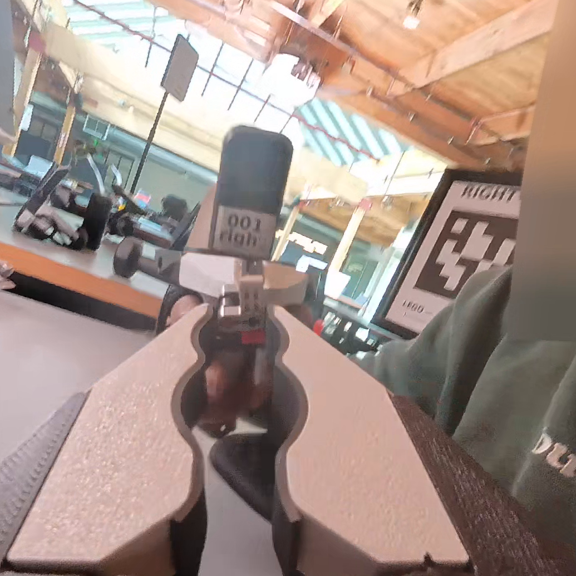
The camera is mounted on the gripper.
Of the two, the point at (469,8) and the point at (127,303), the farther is the point at (469,8).
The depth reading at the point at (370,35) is 519.2 centimeters.
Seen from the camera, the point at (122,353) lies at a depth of 55.2 centimeters.
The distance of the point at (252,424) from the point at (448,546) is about 42.7 centimeters.
